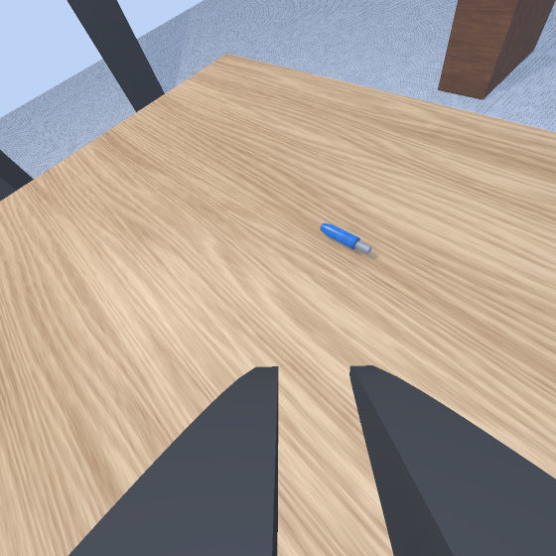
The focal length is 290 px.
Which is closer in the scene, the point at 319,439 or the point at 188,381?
the point at 319,439

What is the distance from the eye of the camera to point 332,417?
6.10 inches

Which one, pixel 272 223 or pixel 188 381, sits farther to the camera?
pixel 272 223

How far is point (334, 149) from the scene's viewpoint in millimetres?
270

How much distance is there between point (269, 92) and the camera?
0.350m

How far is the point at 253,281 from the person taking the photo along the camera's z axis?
0.212 metres

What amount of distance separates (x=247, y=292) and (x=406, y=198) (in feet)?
0.454

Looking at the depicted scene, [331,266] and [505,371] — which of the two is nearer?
[505,371]

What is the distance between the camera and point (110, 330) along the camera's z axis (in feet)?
0.709

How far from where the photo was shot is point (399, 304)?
179 millimetres

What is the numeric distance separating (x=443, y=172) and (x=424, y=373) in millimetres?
158

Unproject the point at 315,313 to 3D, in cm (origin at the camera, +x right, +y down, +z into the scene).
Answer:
(2.4, 2.3, 18.8)

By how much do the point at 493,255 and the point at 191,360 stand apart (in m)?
0.202

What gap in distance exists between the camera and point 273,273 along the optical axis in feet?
0.694

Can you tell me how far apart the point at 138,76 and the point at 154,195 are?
2532 mm

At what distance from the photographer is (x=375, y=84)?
1964mm

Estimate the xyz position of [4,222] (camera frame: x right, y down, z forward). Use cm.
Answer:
(-30.3, -6.1, 32.5)
